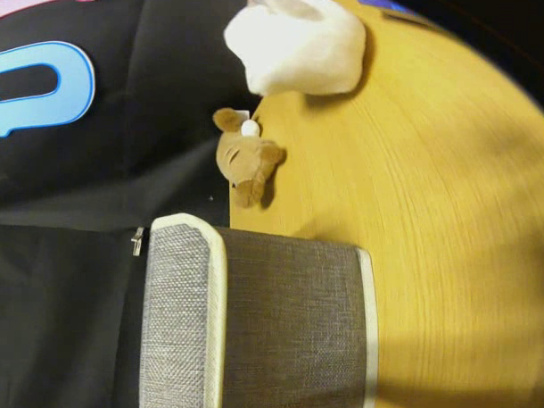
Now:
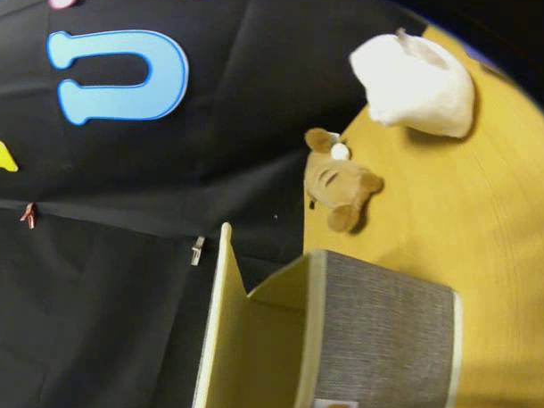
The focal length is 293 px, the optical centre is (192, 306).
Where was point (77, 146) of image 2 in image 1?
[6, 157]
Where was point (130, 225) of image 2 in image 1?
[70, 225]
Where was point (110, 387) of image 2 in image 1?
[72, 385]
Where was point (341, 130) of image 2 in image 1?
[252, 108]
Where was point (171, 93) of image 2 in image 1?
[82, 95]
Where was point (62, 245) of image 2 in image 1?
[9, 252]
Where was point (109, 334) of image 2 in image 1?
[63, 333]
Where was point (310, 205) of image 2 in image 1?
[232, 185]
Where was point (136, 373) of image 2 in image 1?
[94, 368]
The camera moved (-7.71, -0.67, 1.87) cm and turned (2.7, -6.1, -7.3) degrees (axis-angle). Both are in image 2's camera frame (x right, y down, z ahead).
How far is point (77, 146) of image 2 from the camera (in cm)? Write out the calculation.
Same point in image 1: (6, 157)
Lens distortion: too large to triangulate
Depth ≈ 69.7 cm
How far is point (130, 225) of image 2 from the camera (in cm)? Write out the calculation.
Same point in image 1: (70, 225)
Lens distortion: too large to triangulate
Depth ≈ 105.6 cm
